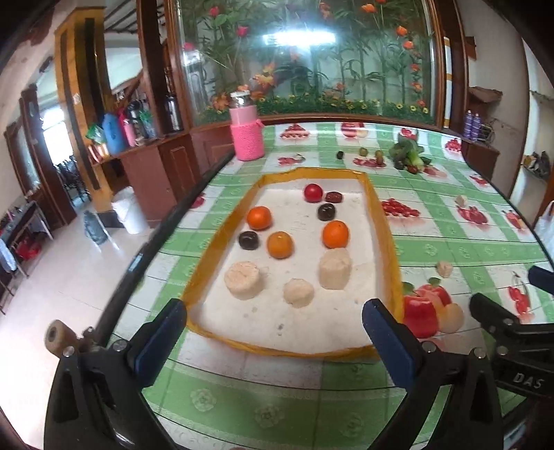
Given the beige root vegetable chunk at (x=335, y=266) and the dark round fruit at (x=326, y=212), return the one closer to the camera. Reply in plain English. Pretty sure it's the beige root vegetable chunk.
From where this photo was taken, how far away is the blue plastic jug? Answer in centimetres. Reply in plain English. Somewhere near 118.7 centimetres.
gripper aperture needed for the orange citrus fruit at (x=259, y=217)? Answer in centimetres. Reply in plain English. Something like 3.4 centimetres.
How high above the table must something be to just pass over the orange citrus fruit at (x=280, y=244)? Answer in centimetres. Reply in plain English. Its top is 2.6 centimetres up.
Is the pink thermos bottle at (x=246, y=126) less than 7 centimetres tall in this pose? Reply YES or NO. NO.
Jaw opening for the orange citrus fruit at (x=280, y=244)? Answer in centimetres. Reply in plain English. Somewhere near 3.1 centimetres.
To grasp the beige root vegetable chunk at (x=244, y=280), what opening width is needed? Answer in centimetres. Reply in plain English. Looks like 3.5 centimetres.
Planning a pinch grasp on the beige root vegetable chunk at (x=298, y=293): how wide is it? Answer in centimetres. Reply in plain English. Somewhere near 2.9 centimetres.
